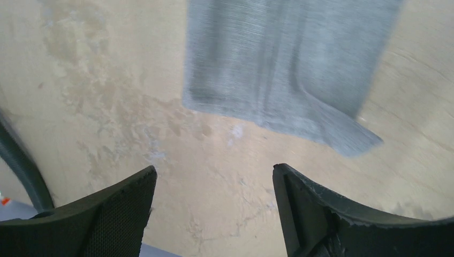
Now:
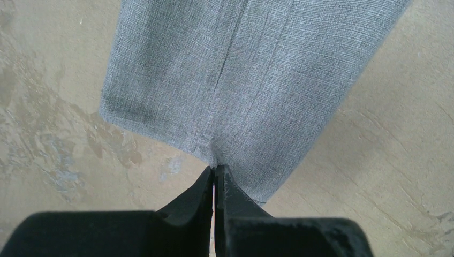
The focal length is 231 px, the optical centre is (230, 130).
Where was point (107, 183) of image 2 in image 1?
[187, 156]
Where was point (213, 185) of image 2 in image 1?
on the gripper
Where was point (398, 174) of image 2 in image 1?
[441, 102]
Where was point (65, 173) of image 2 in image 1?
[155, 153]
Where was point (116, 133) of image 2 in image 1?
[189, 113]
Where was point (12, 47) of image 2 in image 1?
[109, 64]
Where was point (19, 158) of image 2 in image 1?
[122, 147]
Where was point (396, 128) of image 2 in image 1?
[431, 58]
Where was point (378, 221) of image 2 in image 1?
[430, 151]
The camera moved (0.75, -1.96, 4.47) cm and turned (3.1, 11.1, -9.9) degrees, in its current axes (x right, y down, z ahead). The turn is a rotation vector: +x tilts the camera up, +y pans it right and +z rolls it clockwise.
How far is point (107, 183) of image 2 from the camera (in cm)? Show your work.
Match in image 1: (187, 156)
Lens distortion: small
With the camera's turn undone = (187, 156) rotated by (-3.1, -11.1, 9.9) degrees = (133, 158)
Shift in x = 133 − 107 = 26 px
Pixels from centre = 133 − 230 = -97 px
Depth = (focal length × move right − pixels from centre × move ahead) ÷ shift = (231 × 0.75 − (-97) × 4.47) ÷ 26 = (173.25 − (-433.59)) ÷ 26 = 606.84 ÷ 26 = 23.3 cm
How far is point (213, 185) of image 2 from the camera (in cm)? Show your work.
Match in image 1: it moves with the camera, so can't triangulate
Depth by eye ≈ 11.5 cm
